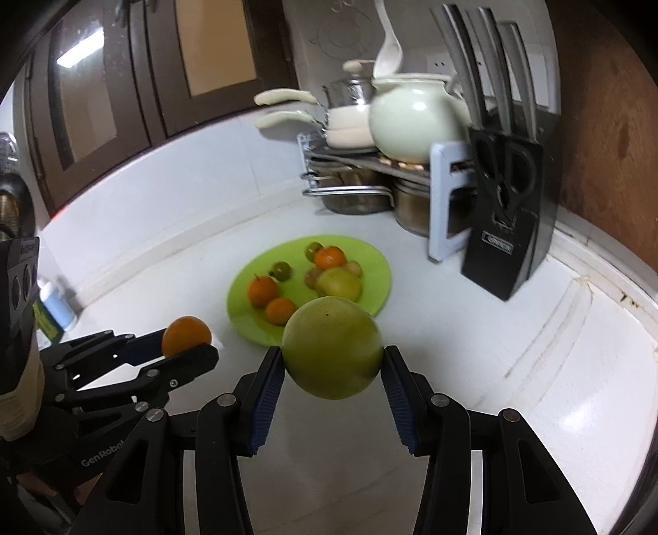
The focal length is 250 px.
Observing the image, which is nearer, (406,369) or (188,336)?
(406,369)

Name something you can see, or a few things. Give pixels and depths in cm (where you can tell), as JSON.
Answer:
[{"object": "small bottle", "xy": [58, 305]}, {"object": "large green fruit", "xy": [332, 348], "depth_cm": 10.0}, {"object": "orange", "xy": [186, 334], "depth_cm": 13.6}, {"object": "plate", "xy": [378, 284], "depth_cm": 30.6}]

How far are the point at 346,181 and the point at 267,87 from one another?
0.359 m

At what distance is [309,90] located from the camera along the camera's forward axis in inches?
19.60

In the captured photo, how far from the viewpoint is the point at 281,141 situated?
1.735 feet

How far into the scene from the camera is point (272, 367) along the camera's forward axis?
10.1cm

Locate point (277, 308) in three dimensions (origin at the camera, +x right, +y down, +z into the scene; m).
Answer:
(-0.062, 0.029, 0.281)

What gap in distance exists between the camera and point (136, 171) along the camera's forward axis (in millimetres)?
393

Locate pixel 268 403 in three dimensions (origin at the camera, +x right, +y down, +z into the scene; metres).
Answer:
(-0.025, 0.047, 0.089)

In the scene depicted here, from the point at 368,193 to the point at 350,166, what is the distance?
0.061m

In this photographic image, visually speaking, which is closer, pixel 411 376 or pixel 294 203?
pixel 411 376

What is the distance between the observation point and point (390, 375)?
101 mm

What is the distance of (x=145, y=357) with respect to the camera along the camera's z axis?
13.5cm

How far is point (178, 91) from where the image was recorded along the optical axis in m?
0.383

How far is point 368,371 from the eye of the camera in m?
0.104

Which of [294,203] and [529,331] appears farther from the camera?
[294,203]

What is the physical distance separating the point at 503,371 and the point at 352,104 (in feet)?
1.550

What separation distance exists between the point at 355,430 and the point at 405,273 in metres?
0.221
